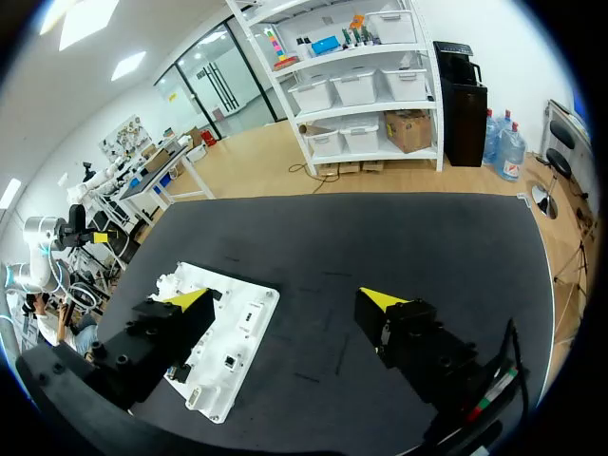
| point (266, 123) depth (from camera) | 3.1 metres |
| sensor-to-point (193, 182) distance | 2.6 metres |
| point (414, 189) depth from viewpoint | 1.2 metres |
| farthest of point (210, 177) and point (161, 149) | Point (210, 177) |
| sensor-to-point (370, 143) distance | 1.3 metres |
